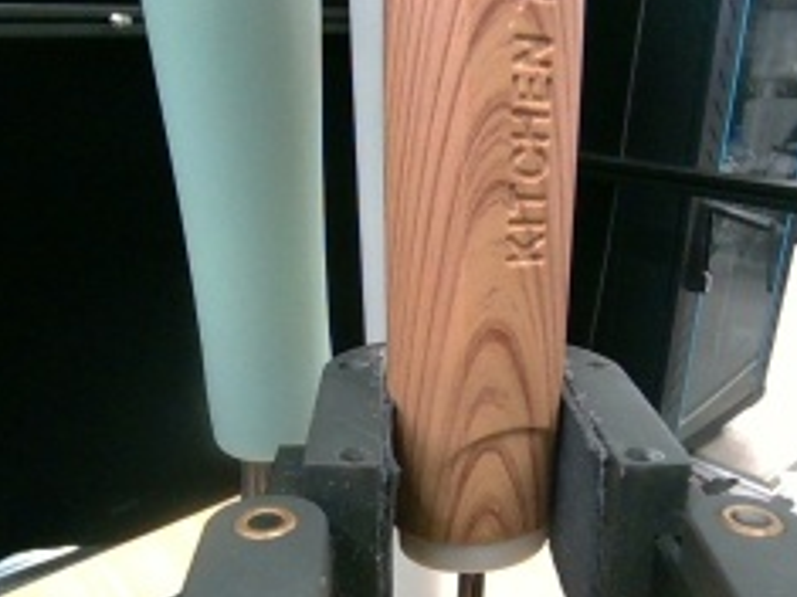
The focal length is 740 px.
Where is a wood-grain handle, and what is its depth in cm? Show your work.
Position in the image: (479, 35)
Opposite edges: (391, 276), (568, 276)
Size in pixels = 568 − 391 = 177 px
Real size ≈ 2.1 cm
Depth = focal length × real size / size in pixels = 740 × 2.1 / 177 = 8.8 cm
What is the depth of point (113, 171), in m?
1.12
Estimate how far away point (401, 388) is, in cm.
9.3
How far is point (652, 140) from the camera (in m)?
1.38
